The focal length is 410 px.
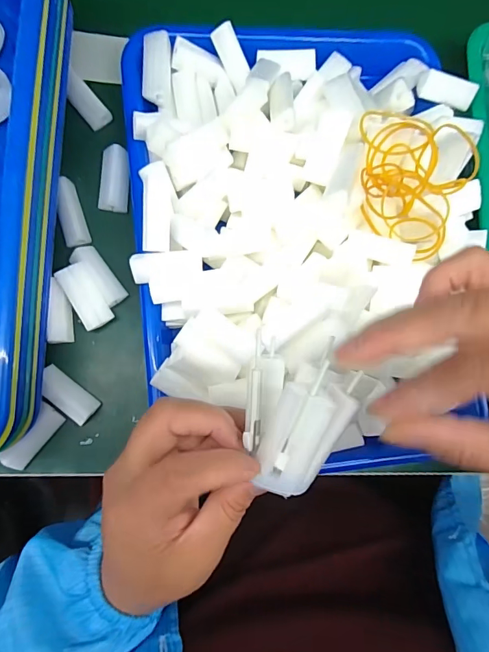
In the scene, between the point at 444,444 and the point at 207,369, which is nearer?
the point at 444,444

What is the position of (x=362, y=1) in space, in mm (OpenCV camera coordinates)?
(205, -562, 775)

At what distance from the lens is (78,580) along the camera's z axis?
0.22m

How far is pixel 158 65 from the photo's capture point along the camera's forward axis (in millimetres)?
310

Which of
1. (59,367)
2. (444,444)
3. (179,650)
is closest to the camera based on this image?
(444,444)

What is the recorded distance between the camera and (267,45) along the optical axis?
336 millimetres

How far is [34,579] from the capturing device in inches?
8.89

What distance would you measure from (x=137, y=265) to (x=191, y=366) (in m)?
0.08

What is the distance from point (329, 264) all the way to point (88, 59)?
9.39 inches

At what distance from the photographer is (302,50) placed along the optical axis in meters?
0.34

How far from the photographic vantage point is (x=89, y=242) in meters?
0.31

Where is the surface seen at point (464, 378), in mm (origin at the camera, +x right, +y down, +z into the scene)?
(77, 19, 146)

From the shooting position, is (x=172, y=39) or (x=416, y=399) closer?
(x=416, y=399)

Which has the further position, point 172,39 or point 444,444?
point 172,39

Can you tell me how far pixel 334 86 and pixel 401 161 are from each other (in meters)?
0.07

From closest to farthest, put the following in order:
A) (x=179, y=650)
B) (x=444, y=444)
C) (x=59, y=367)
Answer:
(x=444, y=444) → (x=179, y=650) → (x=59, y=367)

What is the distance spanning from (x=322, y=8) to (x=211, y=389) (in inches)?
32.85

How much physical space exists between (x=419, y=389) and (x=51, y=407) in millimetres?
237

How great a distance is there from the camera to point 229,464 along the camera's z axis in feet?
0.55

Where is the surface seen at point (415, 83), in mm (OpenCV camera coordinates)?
(131, -184, 337)

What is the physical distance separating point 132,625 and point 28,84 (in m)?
0.31

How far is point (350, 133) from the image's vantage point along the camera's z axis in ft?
0.96

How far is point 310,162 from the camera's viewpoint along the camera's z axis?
301 millimetres
